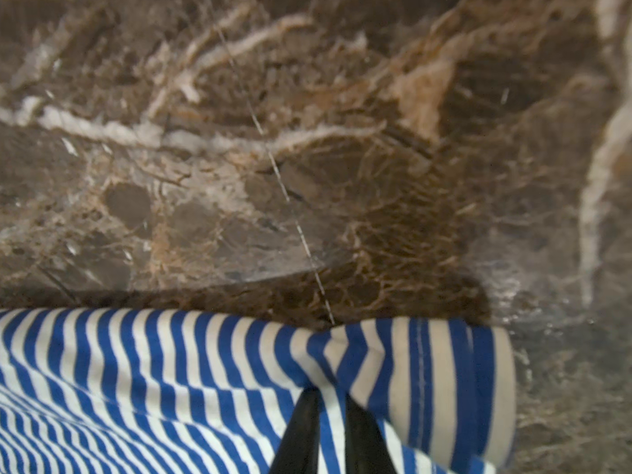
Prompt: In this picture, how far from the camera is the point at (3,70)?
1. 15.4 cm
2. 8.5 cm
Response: 2.

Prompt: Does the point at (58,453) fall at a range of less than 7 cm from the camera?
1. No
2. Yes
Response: 1.

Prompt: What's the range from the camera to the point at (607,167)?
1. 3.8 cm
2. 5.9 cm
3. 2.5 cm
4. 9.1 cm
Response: 2.

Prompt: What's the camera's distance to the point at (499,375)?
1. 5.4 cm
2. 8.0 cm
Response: 2.

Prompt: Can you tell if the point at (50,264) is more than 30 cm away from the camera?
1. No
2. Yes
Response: 1.

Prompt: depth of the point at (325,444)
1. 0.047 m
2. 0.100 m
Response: 2.

